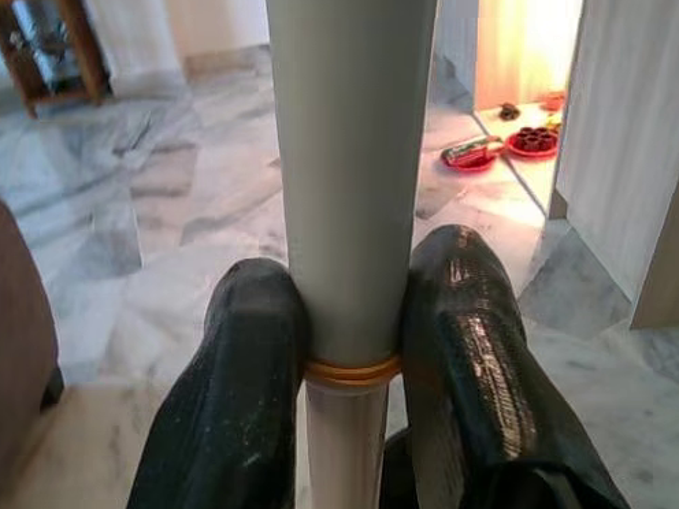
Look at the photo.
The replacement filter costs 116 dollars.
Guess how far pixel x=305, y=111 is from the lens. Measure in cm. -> 7.4 cm
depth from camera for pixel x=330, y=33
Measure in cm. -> 6.8 cm
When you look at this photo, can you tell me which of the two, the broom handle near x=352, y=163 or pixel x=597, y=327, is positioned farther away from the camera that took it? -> Pixel x=597, y=327
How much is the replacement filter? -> 116 dollars
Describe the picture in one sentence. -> Two dark gripper fingers hold a grey pole with an orange-gold ring above a marble-look floor, with red dishes near a bright doorway.
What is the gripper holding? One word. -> Pole
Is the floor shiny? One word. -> Yes
